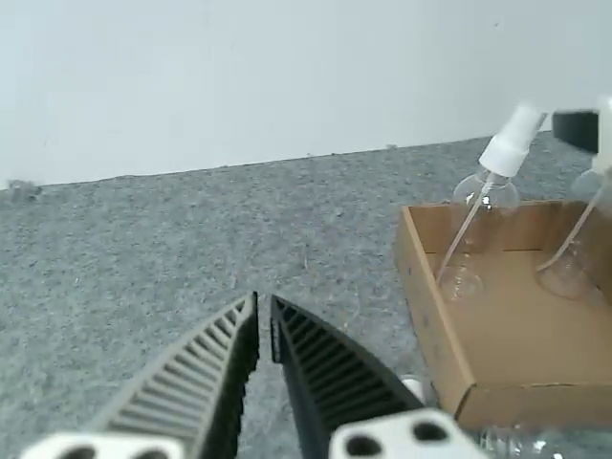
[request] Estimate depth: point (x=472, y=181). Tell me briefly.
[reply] 0.278 metres from the camera.
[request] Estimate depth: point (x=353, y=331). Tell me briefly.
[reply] 0.304 metres from the camera.
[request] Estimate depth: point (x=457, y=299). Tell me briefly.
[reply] 0.325 metres from the camera.
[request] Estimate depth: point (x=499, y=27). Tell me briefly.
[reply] 0.457 metres from the camera.
